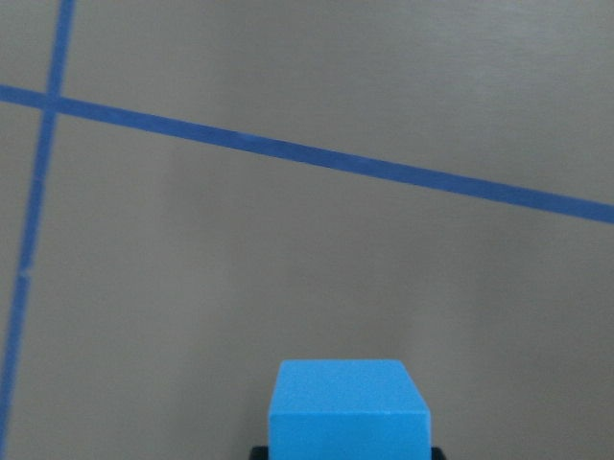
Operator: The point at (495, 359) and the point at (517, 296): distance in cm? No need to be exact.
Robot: 4
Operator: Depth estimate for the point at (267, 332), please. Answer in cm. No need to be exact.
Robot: 26
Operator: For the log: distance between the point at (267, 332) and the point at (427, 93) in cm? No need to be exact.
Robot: 16
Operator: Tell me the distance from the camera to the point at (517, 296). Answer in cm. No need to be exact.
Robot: 24
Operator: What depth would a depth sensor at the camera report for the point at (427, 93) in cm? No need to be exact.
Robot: 25
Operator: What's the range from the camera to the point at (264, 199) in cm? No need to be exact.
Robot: 26
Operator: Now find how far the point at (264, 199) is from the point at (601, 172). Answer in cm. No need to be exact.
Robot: 18
